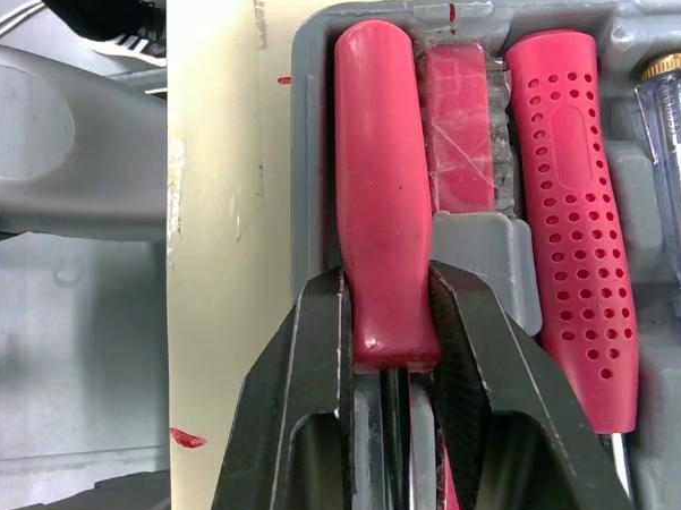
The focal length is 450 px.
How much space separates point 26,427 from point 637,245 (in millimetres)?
973

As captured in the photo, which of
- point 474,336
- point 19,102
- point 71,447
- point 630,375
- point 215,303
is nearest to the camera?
point 474,336

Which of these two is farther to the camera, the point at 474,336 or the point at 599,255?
the point at 599,255

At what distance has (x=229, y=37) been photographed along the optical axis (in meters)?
0.14

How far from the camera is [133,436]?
755mm

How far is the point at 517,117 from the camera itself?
0.11 meters

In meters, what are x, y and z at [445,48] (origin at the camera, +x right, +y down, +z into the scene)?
(0.027, -0.053, 0.113)

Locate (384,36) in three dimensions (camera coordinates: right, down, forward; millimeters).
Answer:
(10, -51, 104)

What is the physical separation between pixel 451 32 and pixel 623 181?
0.188ft

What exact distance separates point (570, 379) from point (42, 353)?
0.92 metres

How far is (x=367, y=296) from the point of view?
0.09 m

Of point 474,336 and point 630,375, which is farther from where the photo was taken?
point 630,375

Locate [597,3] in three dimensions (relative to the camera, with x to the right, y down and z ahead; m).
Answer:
(0.063, -0.062, 0.108)

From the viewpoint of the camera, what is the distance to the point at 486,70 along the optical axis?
113mm

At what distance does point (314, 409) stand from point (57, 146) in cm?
21.6

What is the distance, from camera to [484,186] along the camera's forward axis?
0.11 metres

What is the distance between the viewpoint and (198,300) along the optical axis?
125 millimetres

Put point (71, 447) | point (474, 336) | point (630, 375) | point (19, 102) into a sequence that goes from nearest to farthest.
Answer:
1. point (474, 336)
2. point (630, 375)
3. point (19, 102)
4. point (71, 447)

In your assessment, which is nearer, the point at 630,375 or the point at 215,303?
the point at 630,375

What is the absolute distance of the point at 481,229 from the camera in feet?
0.34

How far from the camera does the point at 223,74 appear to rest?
0.437ft

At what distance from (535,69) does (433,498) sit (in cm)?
10.2

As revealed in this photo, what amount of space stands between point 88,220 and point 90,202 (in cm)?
1.2
